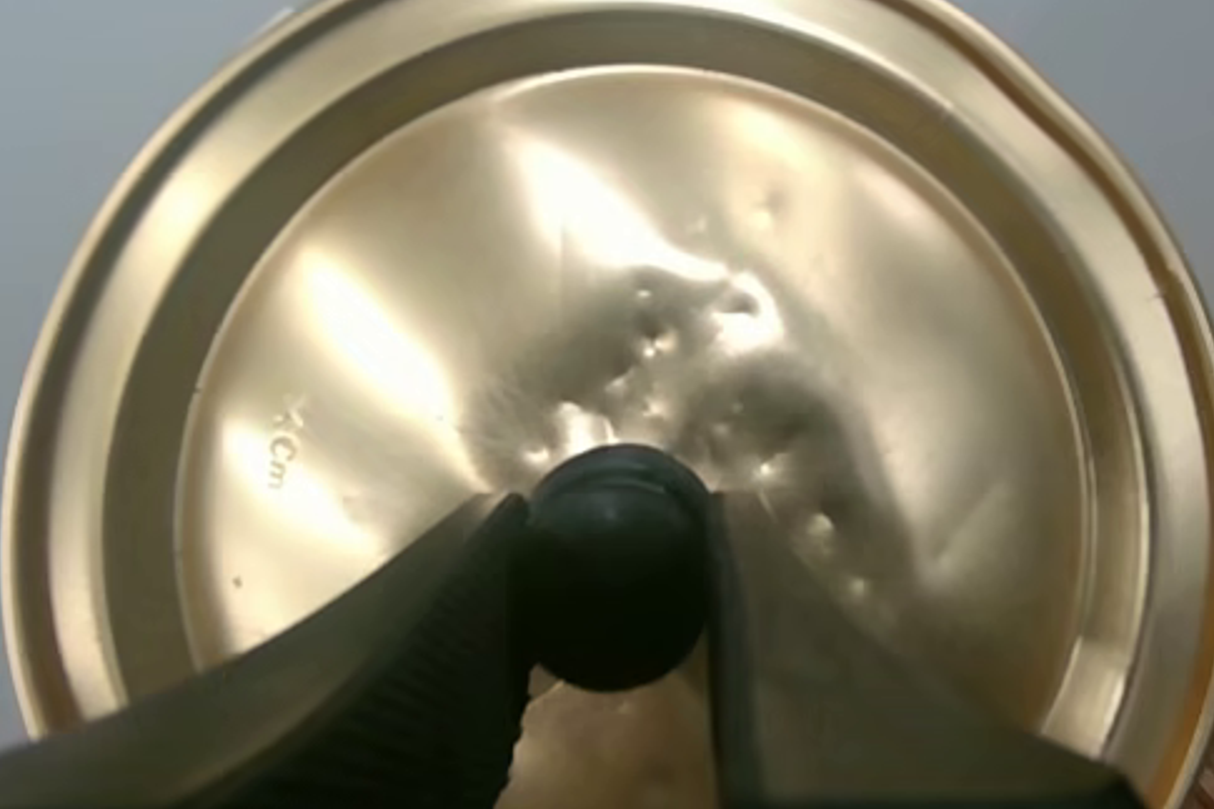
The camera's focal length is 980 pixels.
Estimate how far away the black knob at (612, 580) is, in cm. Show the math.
Physical size ≈ 3.0 cm
Edges: (612, 447), (612, 690)
Size in pixels = 690 − 447 = 243 px
Distance = focal length × physical size ÷ size in pixels = 980 × 3.0 ÷ 243 = 12.1 cm
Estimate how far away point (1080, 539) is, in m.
0.146
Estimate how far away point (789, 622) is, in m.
0.086
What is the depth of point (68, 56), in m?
0.289
